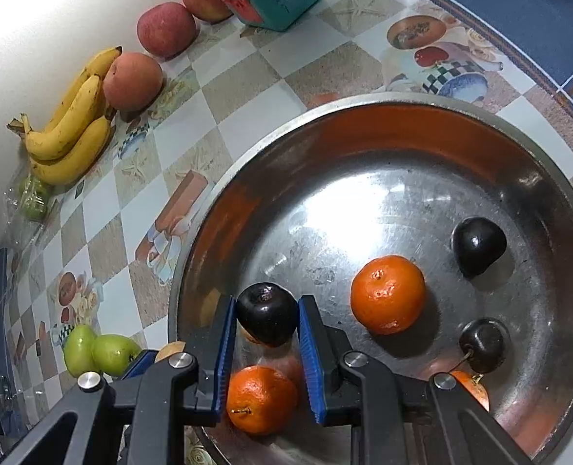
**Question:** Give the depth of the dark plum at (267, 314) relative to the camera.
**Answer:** about 4.4 inches

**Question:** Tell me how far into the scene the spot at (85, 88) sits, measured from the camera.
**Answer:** about 10.6 inches

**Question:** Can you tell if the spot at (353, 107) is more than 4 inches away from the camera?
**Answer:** yep

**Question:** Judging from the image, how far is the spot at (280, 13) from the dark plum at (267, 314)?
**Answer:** about 10.0 inches

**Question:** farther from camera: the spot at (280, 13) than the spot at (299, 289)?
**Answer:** yep

